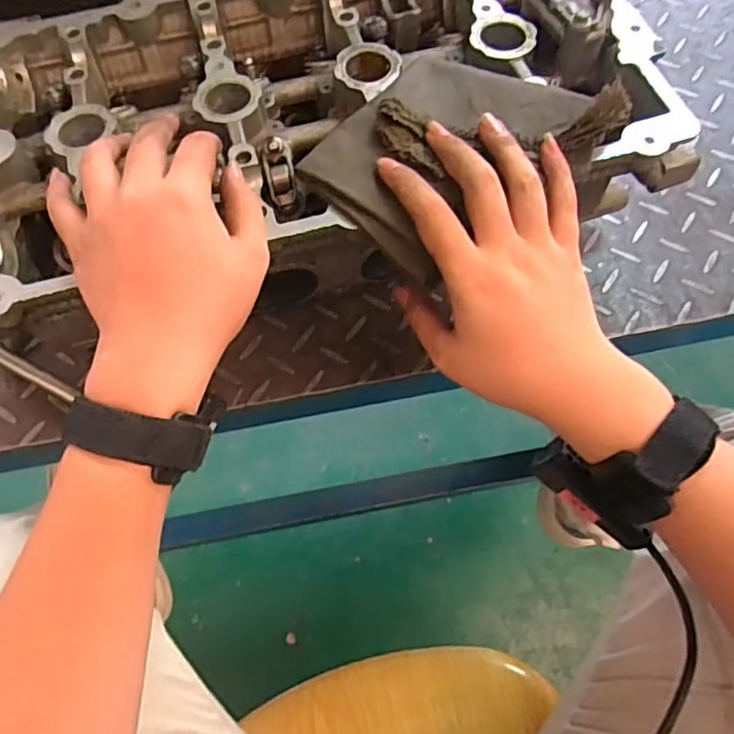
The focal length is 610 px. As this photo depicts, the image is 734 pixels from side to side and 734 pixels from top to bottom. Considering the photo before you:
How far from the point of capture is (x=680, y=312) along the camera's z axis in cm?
45.6

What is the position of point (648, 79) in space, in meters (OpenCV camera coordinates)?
(0.170, -0.175, 0.371)

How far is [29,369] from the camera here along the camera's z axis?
1.388ft

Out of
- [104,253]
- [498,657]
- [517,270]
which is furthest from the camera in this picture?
[498,657]

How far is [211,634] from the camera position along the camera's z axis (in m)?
0.966

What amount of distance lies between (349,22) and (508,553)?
0.841 metres

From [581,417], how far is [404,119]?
18.7cm

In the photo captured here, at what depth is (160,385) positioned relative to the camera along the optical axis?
0.282m

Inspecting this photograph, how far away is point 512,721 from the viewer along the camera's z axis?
1.834ft

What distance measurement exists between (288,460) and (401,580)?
0.268 metres

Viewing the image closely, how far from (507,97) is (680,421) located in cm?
20.1

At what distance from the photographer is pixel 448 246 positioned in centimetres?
31.5

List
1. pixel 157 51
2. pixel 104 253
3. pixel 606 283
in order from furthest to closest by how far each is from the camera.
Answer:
pixel 606 283
pixel 157 51
pixel 104 253

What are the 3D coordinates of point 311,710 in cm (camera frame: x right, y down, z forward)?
(-5.1, 31.1, 56.7)

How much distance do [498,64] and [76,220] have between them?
0.898ft

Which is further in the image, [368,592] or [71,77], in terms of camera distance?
[368,592]

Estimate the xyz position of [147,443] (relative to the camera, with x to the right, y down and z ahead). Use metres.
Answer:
(-0.099, 0.034, 0.271)

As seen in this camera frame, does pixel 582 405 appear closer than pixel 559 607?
Yes

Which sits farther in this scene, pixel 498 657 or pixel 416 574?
pixel 416 574

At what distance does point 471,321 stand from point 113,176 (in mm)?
198

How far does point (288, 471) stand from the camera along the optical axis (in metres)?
1.041

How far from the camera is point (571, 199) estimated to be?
13.12 inches

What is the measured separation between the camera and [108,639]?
0.270m
